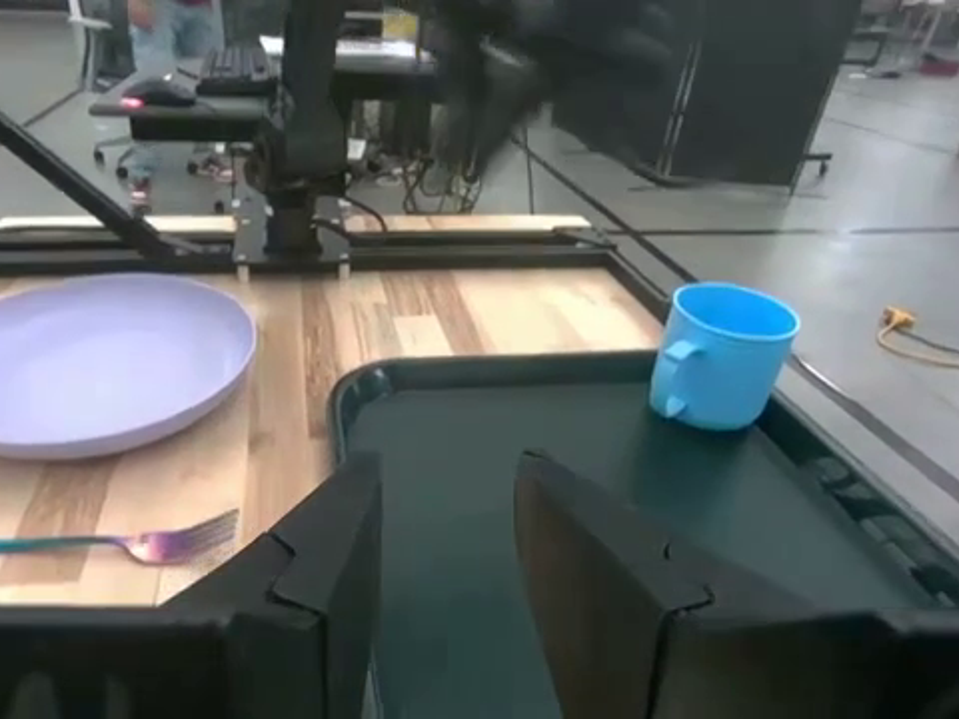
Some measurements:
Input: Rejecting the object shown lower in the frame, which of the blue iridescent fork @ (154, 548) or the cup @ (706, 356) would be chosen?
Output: The cup.
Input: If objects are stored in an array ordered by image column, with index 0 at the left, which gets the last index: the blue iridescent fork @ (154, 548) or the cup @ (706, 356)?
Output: The cup.
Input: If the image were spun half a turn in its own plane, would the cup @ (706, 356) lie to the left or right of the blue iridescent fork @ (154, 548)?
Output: Left.
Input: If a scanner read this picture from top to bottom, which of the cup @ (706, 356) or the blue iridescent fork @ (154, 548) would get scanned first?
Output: The cup.
